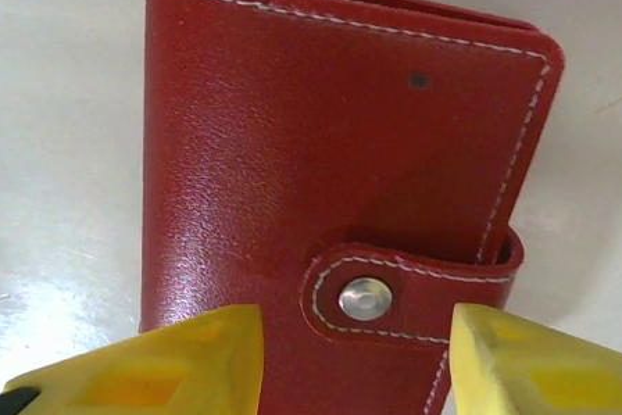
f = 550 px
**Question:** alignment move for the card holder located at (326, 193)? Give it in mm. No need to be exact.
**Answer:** 6 millimeters to the left, 19 millimeters up

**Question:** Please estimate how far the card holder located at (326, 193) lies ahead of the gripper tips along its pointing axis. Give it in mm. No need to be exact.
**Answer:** Approximately 15 millimeters

